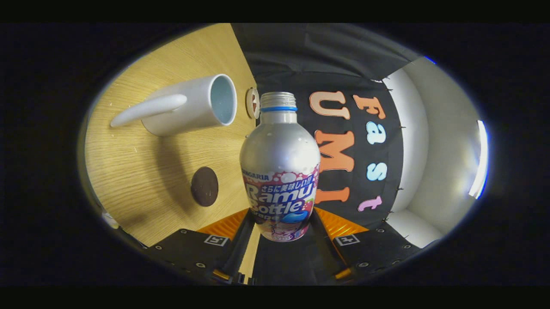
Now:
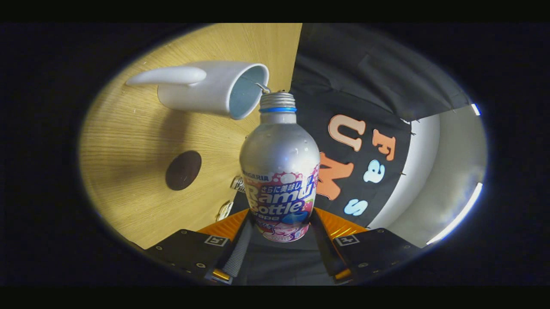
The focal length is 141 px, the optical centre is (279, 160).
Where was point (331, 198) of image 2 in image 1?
[348, 170]
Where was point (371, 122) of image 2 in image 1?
[347, 90]
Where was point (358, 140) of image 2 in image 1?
[344, 109]
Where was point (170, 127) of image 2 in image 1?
[172, 155]
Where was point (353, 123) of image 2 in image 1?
[331, 96]
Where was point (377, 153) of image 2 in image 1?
[368, 115]
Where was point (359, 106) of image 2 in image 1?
[328, 79]
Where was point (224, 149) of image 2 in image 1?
[227, 159]
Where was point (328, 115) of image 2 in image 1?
[305, 96]
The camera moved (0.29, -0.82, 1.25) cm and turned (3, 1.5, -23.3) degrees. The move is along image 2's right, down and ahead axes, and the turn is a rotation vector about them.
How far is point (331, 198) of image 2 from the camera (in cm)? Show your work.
In image 1: (348, 170)
Lens distortion: too large to triangulate
Depth by eye: about 78.4 cm
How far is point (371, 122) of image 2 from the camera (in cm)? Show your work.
In image 1: (347, 90)
Lens distortion: too large to triangulate
Depth by eye: about 71.4 cm
